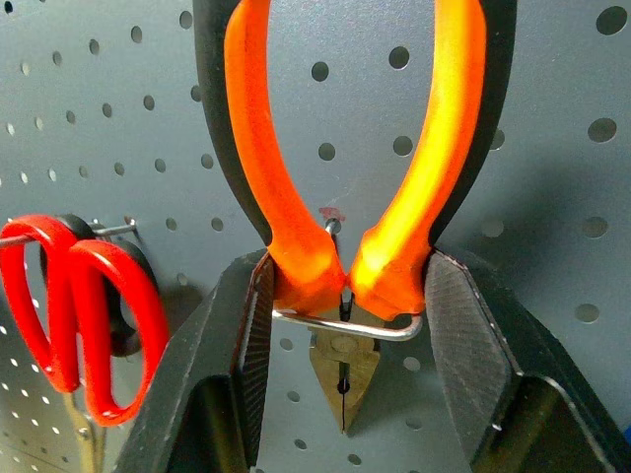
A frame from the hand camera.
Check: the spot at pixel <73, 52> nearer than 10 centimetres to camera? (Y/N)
N.
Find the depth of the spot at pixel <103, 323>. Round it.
Looks like 16 centimetres.
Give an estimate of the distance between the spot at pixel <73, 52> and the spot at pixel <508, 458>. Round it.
20 centimetres or so.
